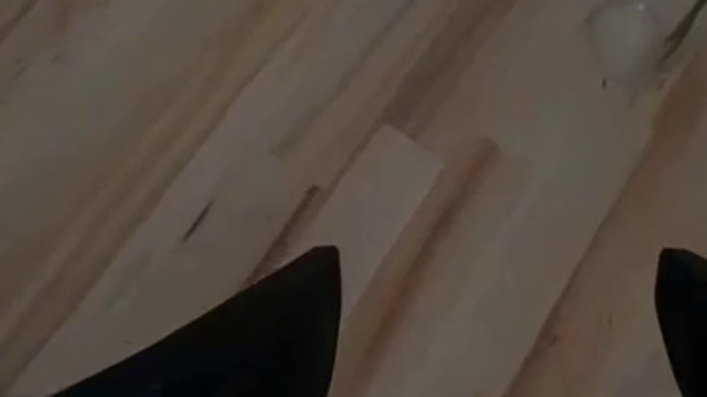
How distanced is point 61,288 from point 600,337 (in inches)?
11.16

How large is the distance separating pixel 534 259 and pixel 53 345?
249 millimetres

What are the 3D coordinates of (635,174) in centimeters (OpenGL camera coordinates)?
(16.7, 1.4, -35.4)

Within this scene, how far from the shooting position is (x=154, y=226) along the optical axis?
34.3 cm

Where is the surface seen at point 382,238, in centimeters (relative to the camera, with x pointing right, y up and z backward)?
(1.7, -2.2, -34.6)

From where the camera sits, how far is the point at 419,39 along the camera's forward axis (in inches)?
14.25

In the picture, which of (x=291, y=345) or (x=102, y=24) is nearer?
(x=291, y=345)

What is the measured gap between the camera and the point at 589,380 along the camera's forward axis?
0.337 meters

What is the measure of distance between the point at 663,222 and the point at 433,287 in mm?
143

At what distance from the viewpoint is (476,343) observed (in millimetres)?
339

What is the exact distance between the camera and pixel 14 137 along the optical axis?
348 mm

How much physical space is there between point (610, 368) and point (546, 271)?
0.065 metres

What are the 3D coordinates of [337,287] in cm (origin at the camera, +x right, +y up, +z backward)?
(-0.2, -1.5, -10.8)

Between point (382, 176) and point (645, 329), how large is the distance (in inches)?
6.83

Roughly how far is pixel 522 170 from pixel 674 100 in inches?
4.30

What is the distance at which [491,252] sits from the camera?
34.6 centimetres

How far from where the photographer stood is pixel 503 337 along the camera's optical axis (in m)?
0.340

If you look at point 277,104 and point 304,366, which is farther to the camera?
point 277,104

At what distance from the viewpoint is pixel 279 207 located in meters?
0.346

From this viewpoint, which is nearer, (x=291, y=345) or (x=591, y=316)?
(x=291, y=345)

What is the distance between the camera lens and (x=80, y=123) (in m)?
0.350
